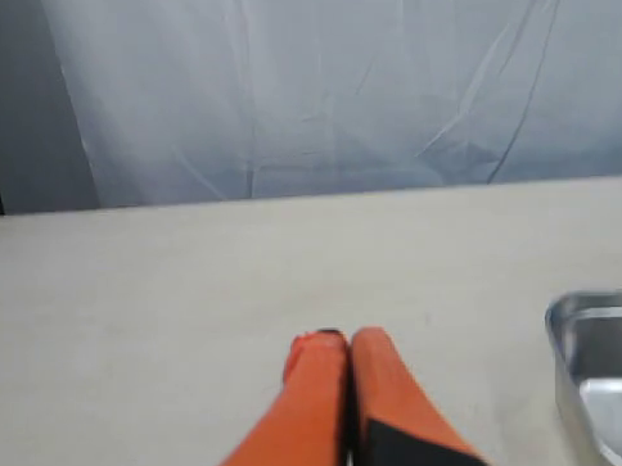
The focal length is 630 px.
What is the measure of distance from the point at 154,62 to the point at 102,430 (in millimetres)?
435

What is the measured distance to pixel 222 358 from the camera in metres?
0.468

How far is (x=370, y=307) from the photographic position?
50.8 cm

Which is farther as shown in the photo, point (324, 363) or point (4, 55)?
point (4, 55)

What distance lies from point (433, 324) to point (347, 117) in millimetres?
329

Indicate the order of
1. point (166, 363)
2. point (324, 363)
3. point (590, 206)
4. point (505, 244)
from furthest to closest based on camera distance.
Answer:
point (590, 206)
point (505, 244)
point (166, 363)
point (324, 363)

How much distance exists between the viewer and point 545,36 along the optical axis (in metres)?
0.682

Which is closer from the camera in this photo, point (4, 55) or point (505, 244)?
point (505, 244)

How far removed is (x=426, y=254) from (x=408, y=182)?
214 millimetres

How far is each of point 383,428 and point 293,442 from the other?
12 millimetres

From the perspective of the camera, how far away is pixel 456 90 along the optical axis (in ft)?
2.347

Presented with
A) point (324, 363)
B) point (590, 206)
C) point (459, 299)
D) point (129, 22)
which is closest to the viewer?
point (324, 363)

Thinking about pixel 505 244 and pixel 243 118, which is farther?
pixel 243 118

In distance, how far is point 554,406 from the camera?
40.2cm

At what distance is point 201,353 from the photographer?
47.5cm

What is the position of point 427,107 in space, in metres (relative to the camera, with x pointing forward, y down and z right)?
(0.726, -0.146, 0.135)

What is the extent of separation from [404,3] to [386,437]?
2.149 ft

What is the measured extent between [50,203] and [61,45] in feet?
0.652

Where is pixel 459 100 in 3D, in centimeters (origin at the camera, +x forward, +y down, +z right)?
(72.1, -15.3, 17.2)

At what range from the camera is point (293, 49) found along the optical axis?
0.698m

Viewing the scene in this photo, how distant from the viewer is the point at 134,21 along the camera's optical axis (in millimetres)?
689

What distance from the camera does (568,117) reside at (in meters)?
0.727

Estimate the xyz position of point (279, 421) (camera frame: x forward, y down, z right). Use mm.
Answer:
(85, 25, -4)
